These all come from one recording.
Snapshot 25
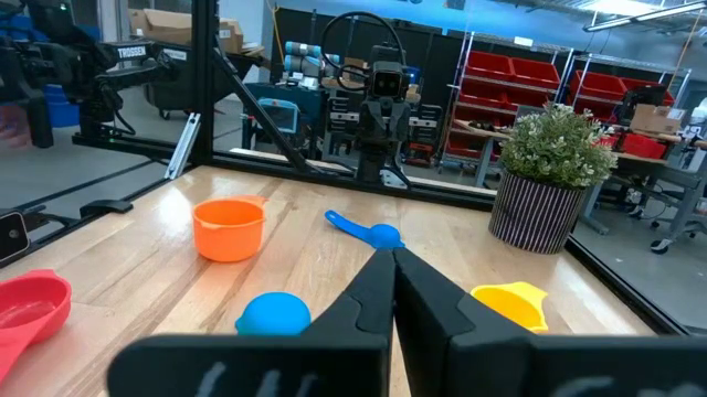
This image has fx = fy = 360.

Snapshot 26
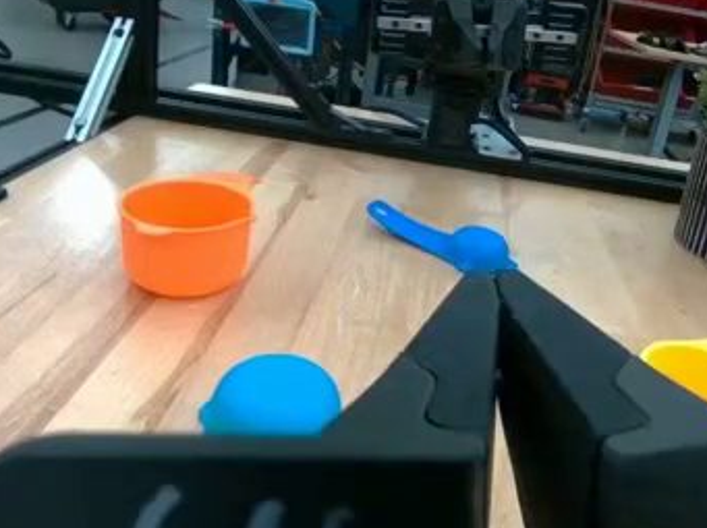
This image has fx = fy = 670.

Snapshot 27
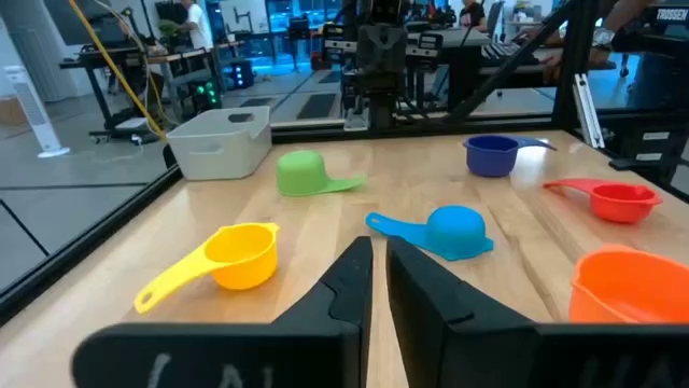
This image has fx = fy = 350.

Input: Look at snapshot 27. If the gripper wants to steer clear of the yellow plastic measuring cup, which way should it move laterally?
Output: right
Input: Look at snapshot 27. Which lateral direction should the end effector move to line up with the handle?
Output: left
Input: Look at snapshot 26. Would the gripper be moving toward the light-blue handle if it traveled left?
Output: yes
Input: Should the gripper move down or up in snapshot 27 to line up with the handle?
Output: down
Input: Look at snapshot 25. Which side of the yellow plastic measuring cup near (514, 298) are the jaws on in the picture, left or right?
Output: left
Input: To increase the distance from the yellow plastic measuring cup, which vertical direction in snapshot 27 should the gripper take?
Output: up
